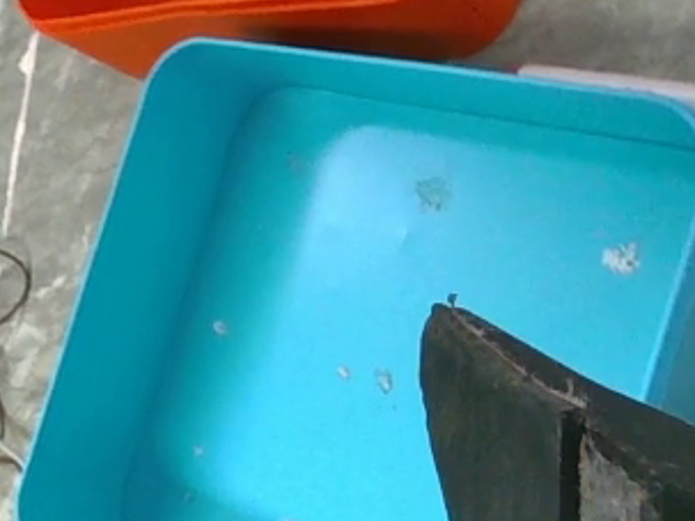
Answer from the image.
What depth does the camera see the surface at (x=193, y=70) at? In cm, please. Maybe 33.8 cm.
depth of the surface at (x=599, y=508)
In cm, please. Depth: 9.3 cm.
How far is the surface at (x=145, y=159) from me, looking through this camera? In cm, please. It's about 33.8 cm away.
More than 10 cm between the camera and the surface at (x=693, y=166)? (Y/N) Y
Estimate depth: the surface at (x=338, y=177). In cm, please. Roughly 35.4 cm from the viewpoint.
